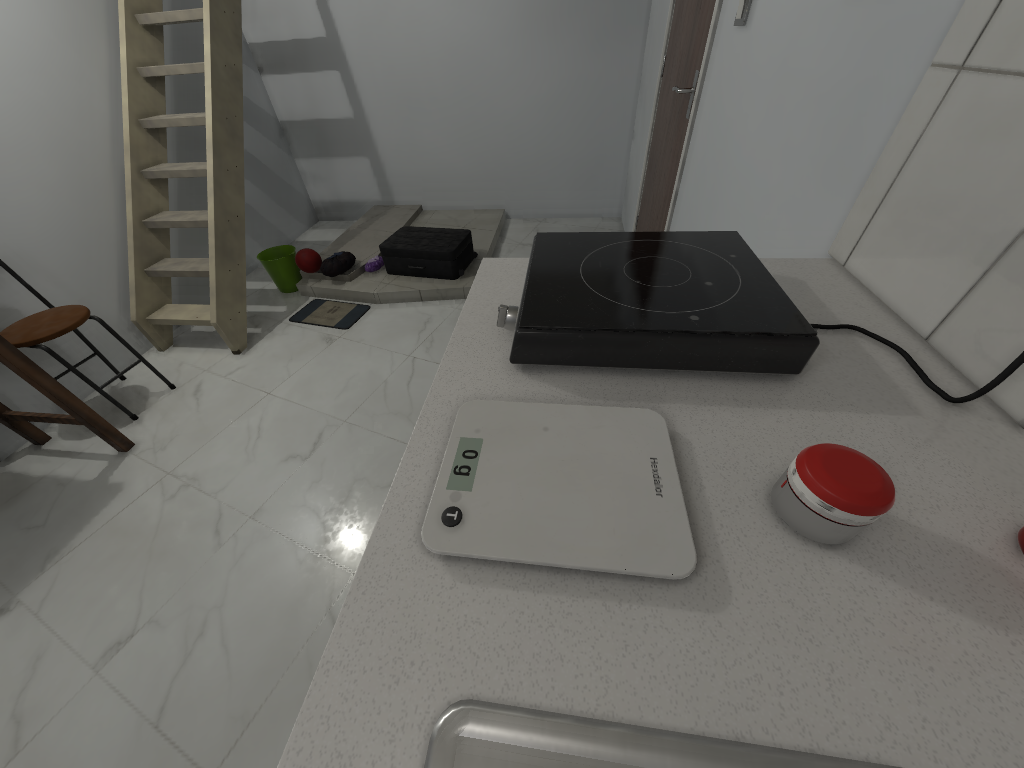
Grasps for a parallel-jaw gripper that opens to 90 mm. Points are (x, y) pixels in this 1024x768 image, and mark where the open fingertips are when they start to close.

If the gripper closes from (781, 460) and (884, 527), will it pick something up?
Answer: Yes

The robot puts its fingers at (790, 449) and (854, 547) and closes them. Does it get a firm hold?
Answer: Yes

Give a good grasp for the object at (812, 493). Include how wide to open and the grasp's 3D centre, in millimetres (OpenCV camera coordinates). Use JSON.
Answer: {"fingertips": [[775, 457], [888, 535]], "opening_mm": 84, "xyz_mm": [253, 88, 298]}

